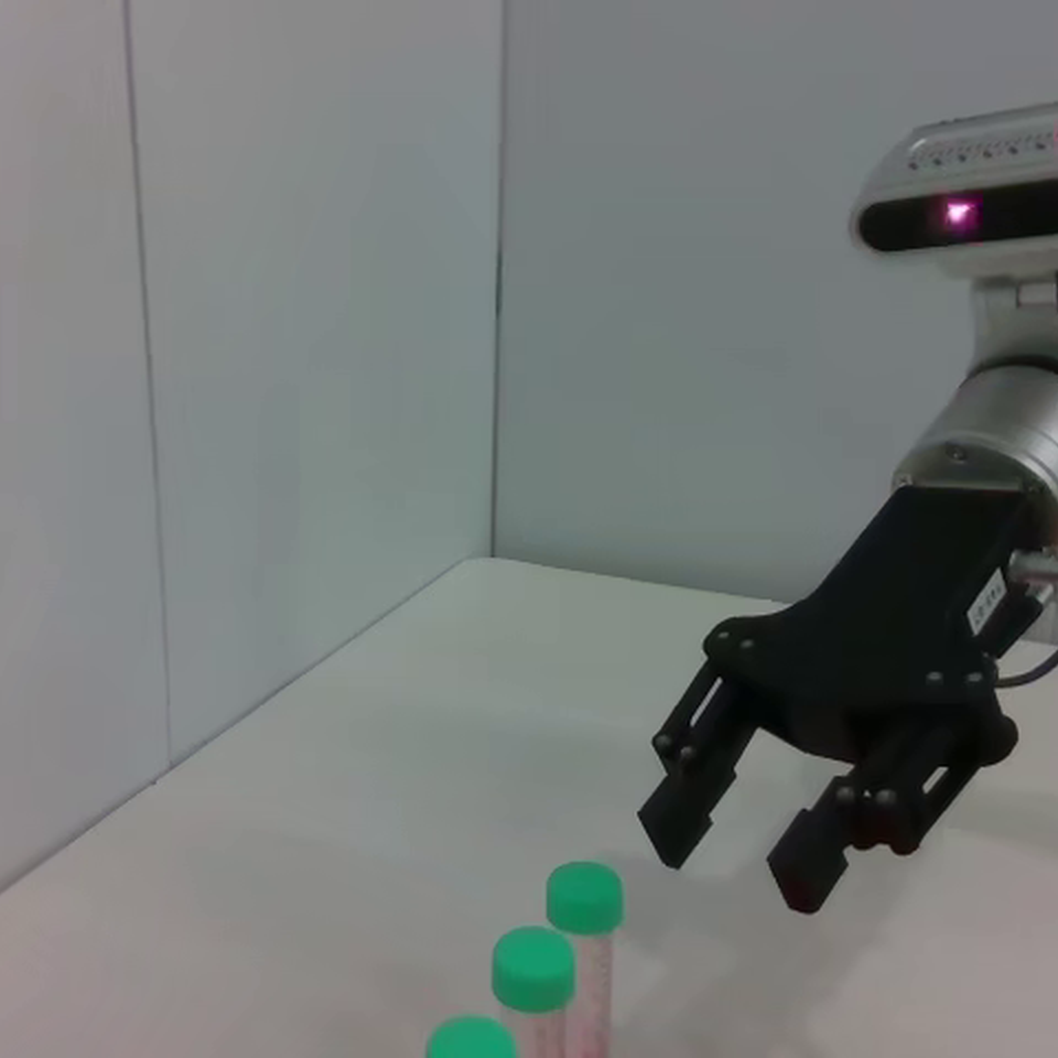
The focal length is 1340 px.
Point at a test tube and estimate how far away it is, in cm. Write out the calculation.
Location: (530, 957)
Endpoints: (494, 991), (571, 991)
Size in pixels = 571 − 494 = 77 px
Actual size ≈ 1.8 cm
Distance from the camera = focal length × actual size / size in pixels = 1340 × 1.8 / 77 = 31.3 cm
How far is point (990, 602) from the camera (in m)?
0.391
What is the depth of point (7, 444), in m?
0.507
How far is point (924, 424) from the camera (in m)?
0.835
